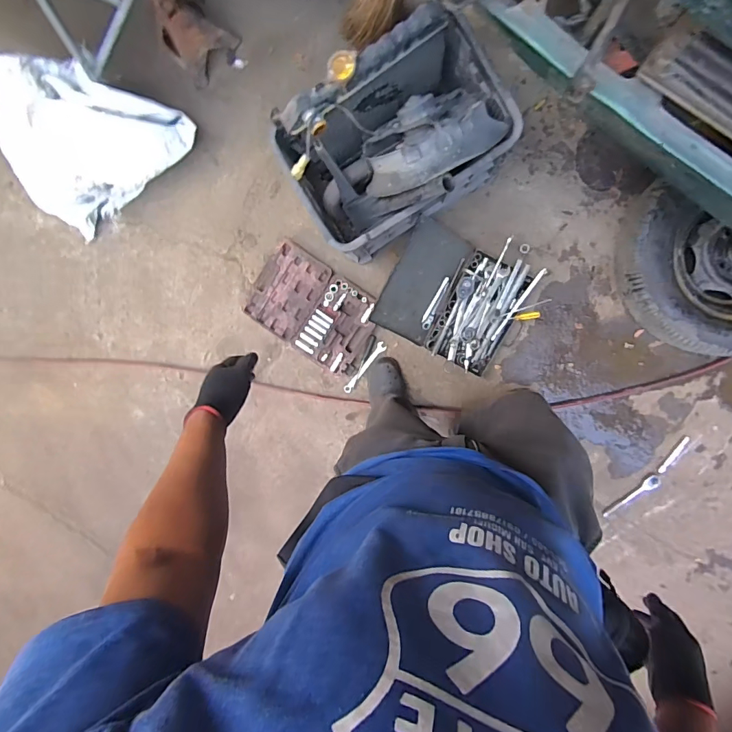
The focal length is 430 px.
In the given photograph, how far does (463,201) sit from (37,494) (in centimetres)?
189.1

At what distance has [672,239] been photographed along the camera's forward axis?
44.61 inches

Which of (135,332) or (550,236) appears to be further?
(135,332)

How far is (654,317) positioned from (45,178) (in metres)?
1.835

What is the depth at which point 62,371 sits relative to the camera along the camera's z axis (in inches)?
62.25

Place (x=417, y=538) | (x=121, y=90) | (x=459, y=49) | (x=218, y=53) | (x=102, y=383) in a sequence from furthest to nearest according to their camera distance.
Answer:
(x=102, y=383) → (x=218, y=53) → (x=121, y=90) → (x=459, y=49) → (x=417, y=538)

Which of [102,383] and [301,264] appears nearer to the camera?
[301,264]

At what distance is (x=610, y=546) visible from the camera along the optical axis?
1.406 meters

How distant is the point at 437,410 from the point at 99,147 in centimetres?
128.2

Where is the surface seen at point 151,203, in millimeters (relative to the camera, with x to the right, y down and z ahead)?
(-722, -546, 1446)

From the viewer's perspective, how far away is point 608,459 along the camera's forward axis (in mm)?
1352

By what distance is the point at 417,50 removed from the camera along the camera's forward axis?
0.939m

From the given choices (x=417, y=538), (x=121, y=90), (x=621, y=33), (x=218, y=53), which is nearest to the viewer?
(x=417, y=538)

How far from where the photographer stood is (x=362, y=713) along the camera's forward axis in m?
0.181

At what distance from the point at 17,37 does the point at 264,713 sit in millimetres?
1996

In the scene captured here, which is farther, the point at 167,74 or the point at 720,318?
the point at 167,74

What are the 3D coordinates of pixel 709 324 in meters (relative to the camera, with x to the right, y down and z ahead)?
(0.919, -0.111, 1.149)

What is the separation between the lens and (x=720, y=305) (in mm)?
1167

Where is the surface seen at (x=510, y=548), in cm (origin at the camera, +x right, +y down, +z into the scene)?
(10.9, 13.7, 32.4)

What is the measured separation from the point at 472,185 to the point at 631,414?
85.5 centimetres

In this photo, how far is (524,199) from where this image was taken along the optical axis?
130.6 centimetres

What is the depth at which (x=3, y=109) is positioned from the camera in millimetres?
1161

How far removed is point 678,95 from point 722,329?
0.789 m
